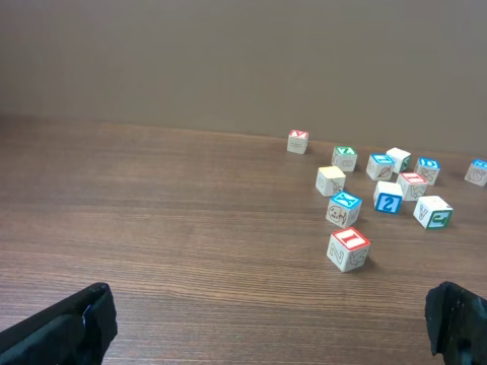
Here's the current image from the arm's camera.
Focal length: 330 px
- breadth of the pale cube seen at (349,244): 1.8 inches
- the pale cube seen at (349,244) camera range: 13.0 inches
